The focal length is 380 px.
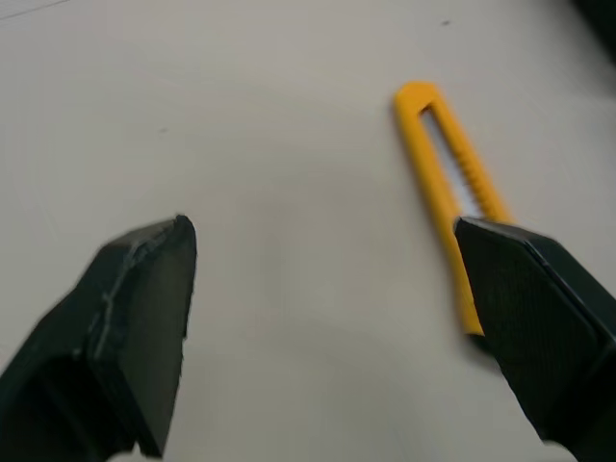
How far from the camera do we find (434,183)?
0.550ft

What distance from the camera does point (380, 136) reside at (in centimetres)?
18.7

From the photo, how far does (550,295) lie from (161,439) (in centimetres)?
7.3

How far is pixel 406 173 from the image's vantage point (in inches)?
6.94

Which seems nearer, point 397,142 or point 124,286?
point 124,286

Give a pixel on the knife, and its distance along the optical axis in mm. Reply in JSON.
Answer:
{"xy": [448, 183], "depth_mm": 171}

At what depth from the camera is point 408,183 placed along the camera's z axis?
17.4 cm

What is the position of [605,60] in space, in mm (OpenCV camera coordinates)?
(151, -86, 189)

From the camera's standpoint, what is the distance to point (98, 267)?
0.06 meters

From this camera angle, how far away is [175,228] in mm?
83

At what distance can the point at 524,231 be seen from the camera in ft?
0.24

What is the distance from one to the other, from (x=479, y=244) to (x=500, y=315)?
0.02 m

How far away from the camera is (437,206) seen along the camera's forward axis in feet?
0.54

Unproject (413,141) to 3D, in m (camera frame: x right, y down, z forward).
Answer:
(0.050, -0.042, 0.179)

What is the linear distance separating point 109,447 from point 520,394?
75mm

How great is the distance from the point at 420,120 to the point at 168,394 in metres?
0.17
